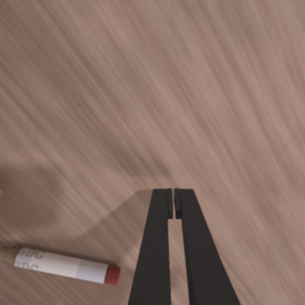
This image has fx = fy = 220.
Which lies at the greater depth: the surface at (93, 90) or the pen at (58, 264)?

the pen at (58, 264)

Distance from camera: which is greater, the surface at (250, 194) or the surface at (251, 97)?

the surface at (250, 194)

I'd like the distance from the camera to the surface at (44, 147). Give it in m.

0.113 meters

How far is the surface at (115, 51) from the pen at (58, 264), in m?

0.124 meters

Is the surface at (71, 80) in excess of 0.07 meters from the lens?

yes

